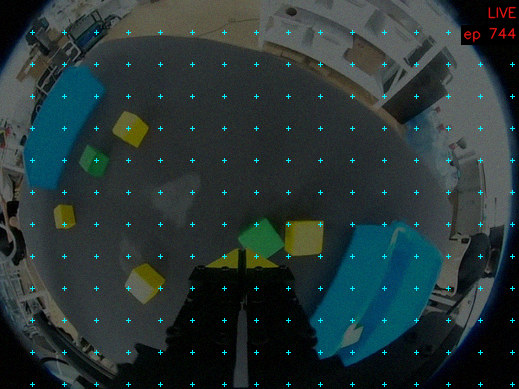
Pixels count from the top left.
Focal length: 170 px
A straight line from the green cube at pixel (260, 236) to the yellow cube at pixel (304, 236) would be 39 mm long.
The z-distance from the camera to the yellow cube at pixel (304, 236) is 138 mm.
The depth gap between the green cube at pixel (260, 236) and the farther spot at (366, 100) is 888 mm.
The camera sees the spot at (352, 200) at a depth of 174 mm.
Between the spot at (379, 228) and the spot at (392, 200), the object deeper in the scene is the spot at (392, 200).
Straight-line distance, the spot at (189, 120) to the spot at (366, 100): 1486 mm.
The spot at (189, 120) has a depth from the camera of 183 mm.
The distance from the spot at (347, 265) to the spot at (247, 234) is 119 mm.
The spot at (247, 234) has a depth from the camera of 137 mm.
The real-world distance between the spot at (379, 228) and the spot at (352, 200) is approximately 53 mm.
